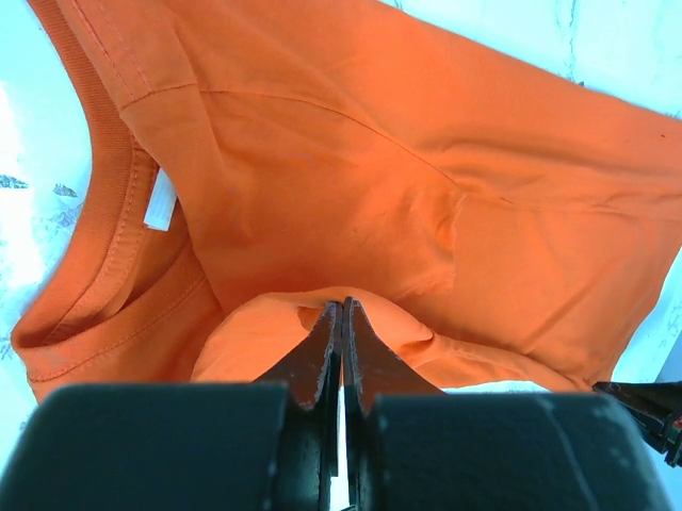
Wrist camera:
### Compute the depth of the spot at pixel (223,260) in camera coordinates.
0.223 m

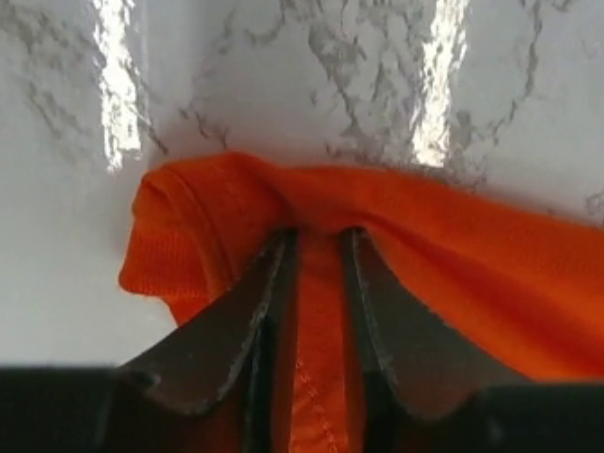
### Compute the depth of the spot at pixel (256,58) in camera coordinates.
0.129 m

